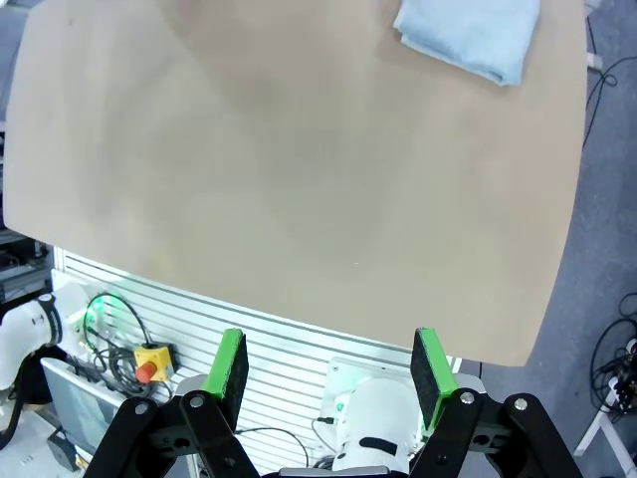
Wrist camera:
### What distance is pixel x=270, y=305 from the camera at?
52.2 cm.

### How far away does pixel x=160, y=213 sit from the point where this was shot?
54.1 cm.

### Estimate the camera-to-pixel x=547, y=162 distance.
38.9 cm.

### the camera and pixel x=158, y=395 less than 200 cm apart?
Yes.

